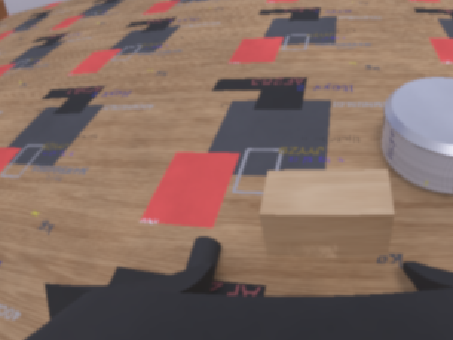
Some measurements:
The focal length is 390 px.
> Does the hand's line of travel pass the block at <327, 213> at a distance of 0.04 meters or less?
yes
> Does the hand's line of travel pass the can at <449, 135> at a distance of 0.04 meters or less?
no
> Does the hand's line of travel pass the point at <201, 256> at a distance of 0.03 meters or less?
no
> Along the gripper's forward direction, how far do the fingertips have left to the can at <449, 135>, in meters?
0.036 meters
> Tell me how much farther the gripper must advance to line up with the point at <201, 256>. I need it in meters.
0.014 meters
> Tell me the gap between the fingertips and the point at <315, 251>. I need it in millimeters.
24 millimeters
